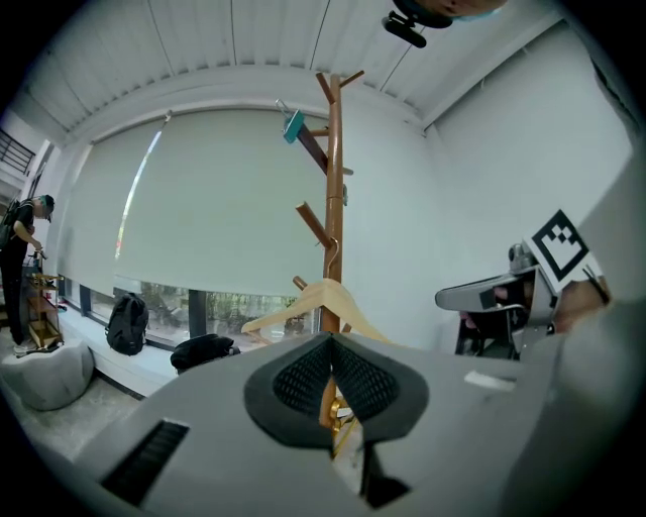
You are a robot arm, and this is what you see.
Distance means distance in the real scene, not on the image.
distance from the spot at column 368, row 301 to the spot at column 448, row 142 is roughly 1710 mm
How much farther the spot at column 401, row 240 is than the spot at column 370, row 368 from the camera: 919 mm.
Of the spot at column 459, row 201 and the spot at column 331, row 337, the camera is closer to the spot at column 331, row 337.
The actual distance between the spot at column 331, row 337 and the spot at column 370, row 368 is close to 38 mm.
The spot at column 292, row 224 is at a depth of 1011 mm.
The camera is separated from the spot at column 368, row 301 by 886 mm.
